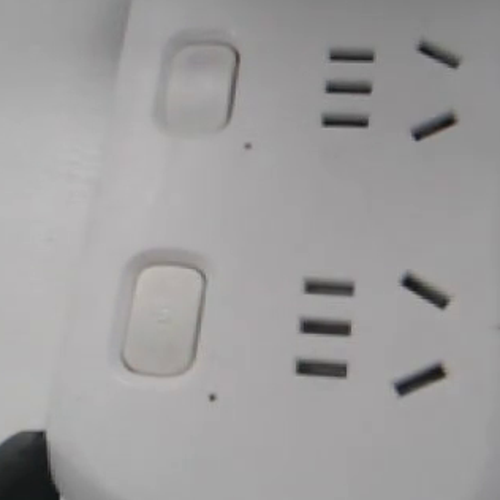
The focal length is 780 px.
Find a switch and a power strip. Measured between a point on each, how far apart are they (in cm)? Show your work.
Switch: pixel (165, 314), depth ≈ 11.8 cm
Power strip: pixel (291, 380), depth ≈ 11.2 cm
Difference in the image plane ≈ 2.1 cm
Depth difference = 11.8 − 11.2 = 0.6 cm
Total distance = √(difference in the image plane² + depth difference²) = √(2.1² + 0.6²) = 2.2 cm
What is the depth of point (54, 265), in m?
0.157
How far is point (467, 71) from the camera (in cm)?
12.8
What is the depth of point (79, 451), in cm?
11.2
